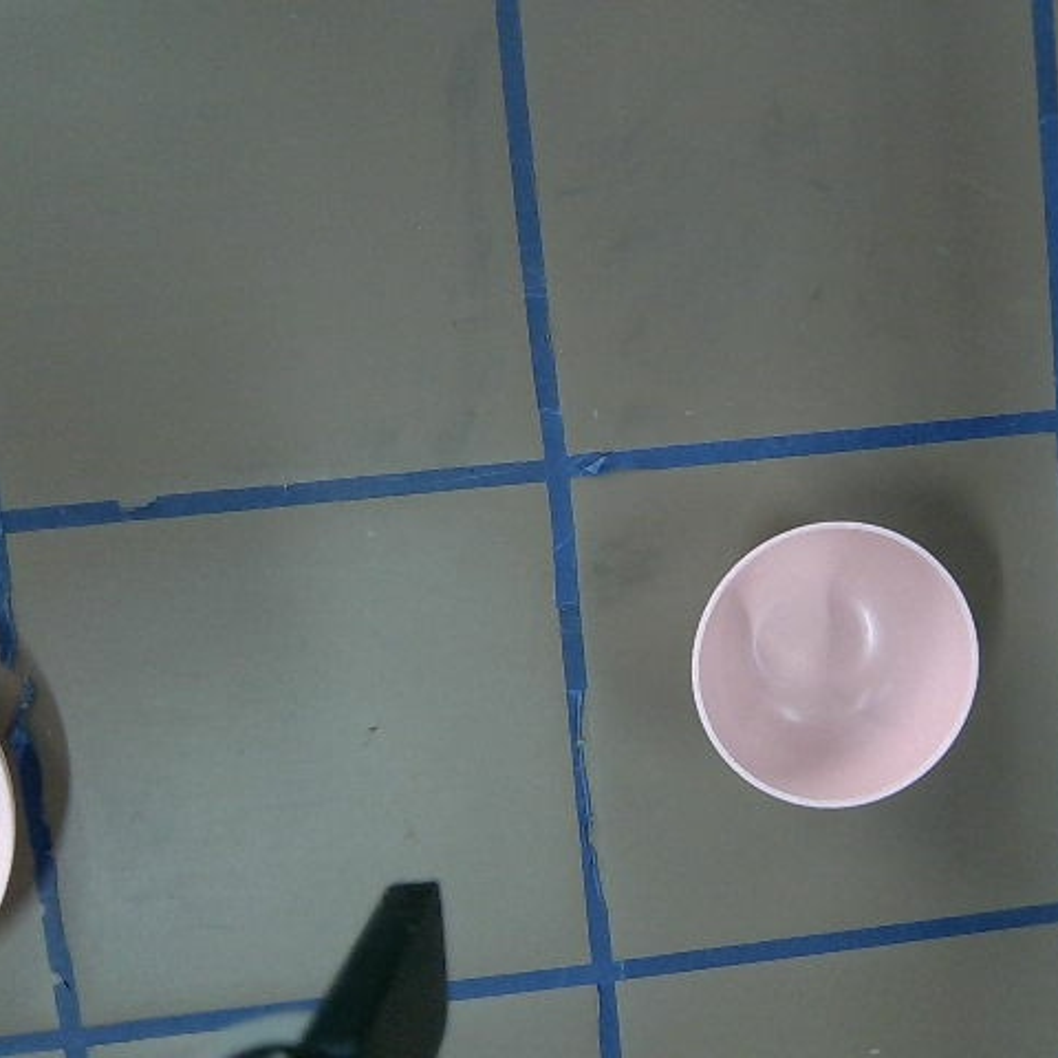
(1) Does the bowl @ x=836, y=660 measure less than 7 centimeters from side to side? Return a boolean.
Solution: false
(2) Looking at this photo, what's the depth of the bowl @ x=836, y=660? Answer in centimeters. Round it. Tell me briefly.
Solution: Its depth is about 47 centimeters.
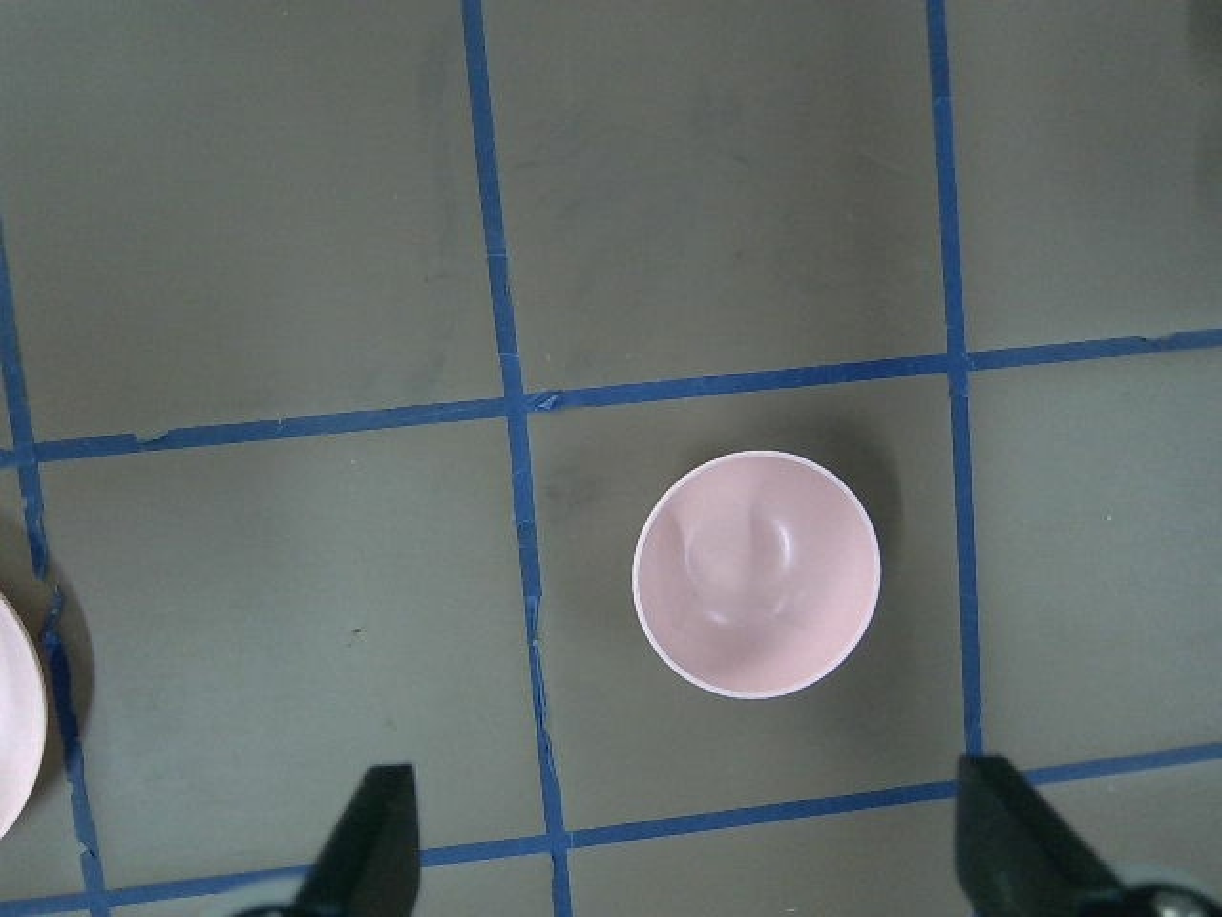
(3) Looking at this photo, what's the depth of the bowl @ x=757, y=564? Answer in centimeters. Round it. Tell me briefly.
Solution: Its depth is about 47 centimeters.
